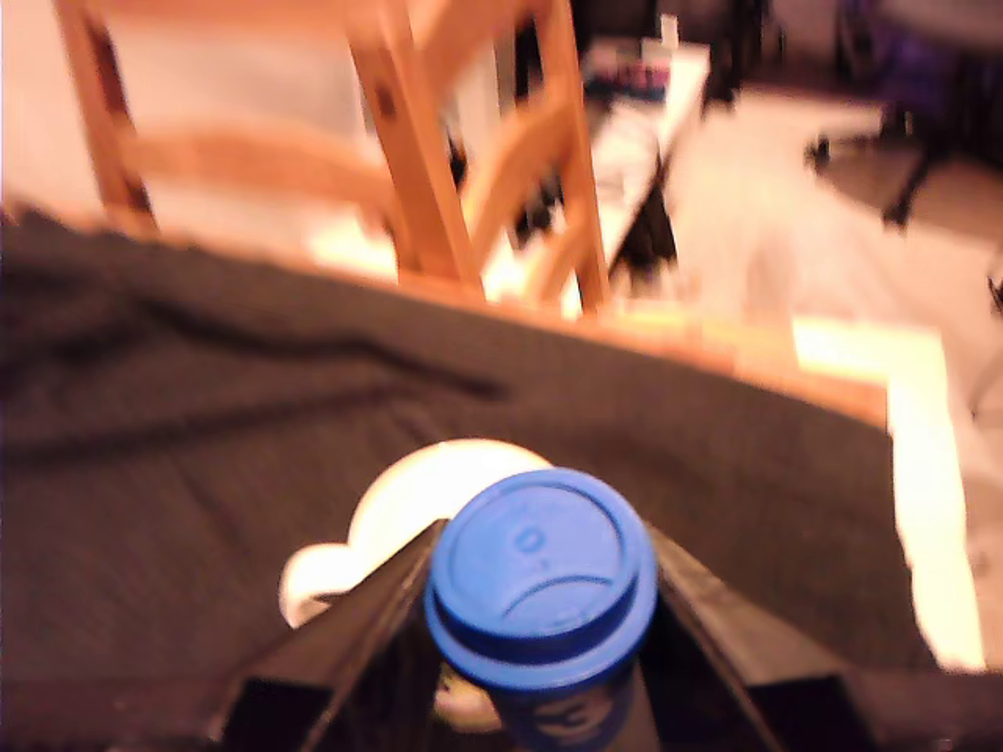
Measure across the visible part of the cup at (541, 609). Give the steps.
Real span ≈ 2.9 cm
Endpoints: (427, 611), (652, 609)
Apparent span = √((652 - 427)² + (611 - 609)²) = 225 px
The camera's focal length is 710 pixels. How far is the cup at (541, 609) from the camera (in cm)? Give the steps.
Distance from the camera = focal length · real span / apparent span = 710 · 2.9 / 225 = 9.2 cm
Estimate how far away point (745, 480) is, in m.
0.34
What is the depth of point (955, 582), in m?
0.53
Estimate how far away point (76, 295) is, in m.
0.45
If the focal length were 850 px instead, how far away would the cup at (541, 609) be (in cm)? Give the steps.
Distance from the camera = focal length · real span / apparent span = 850 · 2.9 / 225 = 11.0 cm
